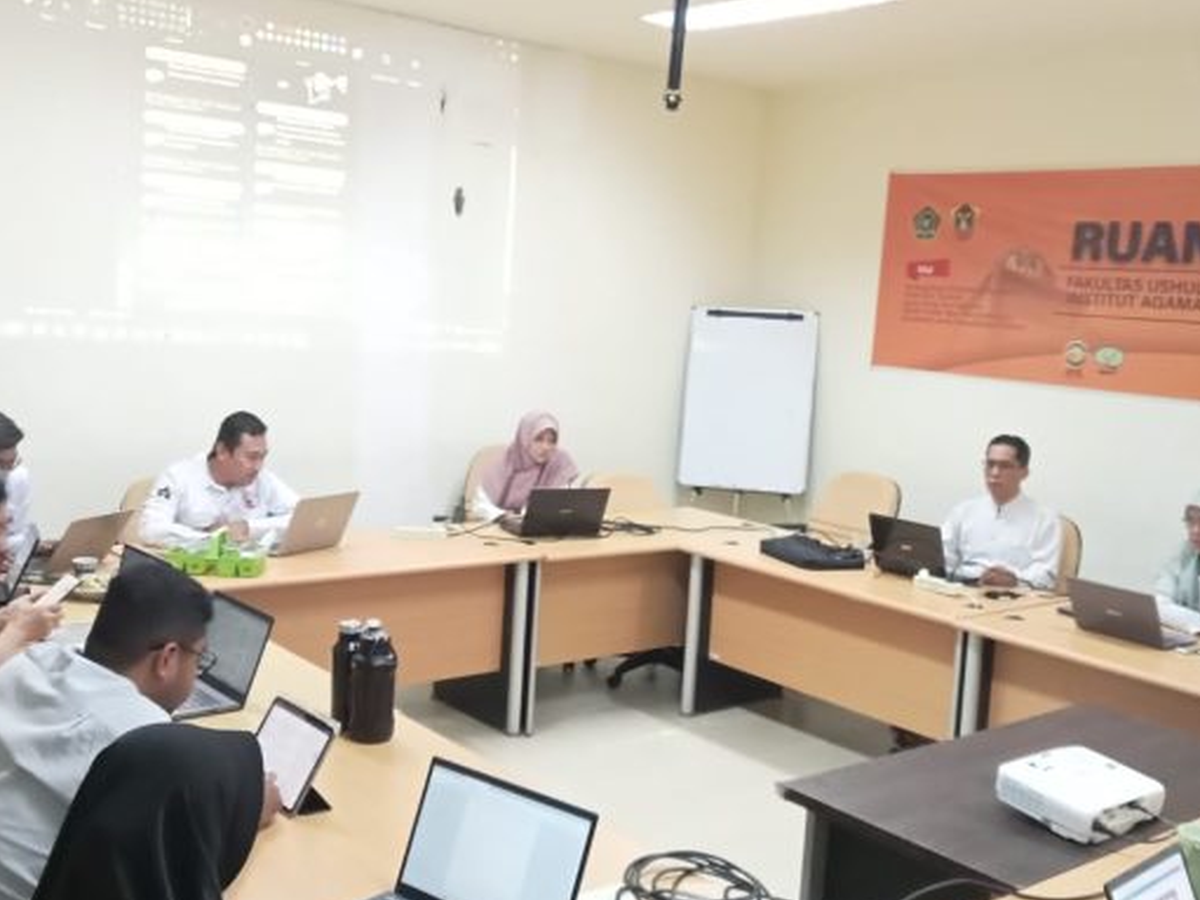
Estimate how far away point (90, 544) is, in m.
3.635
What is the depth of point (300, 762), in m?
2.211
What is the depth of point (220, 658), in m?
2.688
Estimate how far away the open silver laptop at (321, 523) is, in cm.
424.6
